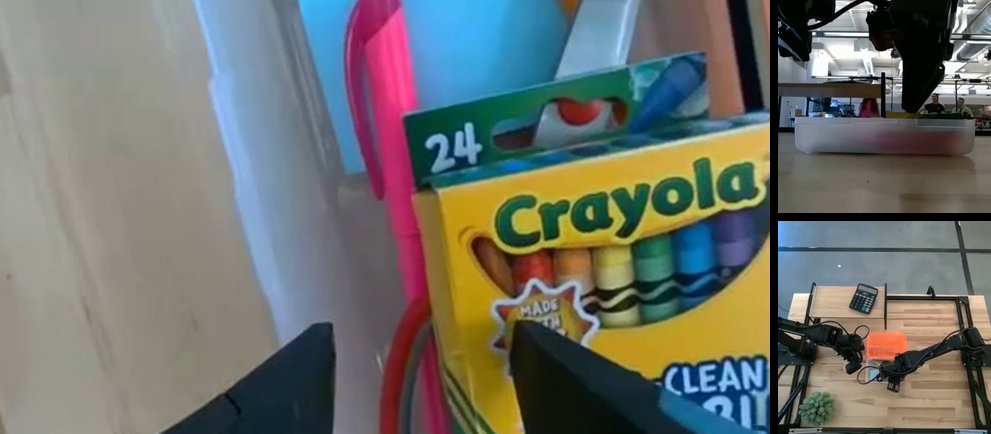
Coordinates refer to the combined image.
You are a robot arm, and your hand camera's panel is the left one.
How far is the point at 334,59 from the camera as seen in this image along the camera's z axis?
0.148 m

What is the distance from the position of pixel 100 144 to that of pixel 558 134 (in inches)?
4.92

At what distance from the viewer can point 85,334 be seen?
162 millimetres

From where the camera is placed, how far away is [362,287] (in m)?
0.154

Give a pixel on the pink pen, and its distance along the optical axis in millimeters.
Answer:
(395, 127), 136 millimeters

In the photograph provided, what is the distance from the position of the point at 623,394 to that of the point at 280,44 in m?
0.122

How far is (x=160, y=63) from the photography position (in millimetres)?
156

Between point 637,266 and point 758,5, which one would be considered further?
point 758,5

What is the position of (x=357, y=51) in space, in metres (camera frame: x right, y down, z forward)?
(-0.007, -0.041, 0.140)

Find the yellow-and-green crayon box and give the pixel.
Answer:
(626, 283)

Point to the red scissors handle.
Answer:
(405, 402)

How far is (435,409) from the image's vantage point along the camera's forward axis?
13.7cm

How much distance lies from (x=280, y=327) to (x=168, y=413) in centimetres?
4.4

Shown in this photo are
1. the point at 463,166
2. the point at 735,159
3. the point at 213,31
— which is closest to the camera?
the point at 735,159

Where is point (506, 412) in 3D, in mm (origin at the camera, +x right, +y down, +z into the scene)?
(24, 39, 108)

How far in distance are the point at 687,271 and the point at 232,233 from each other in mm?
114

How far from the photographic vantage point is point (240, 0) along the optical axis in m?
0.153

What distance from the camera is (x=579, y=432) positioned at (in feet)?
0.255

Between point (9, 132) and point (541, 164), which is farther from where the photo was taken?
point (9, 132)

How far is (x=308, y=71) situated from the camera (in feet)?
0.499
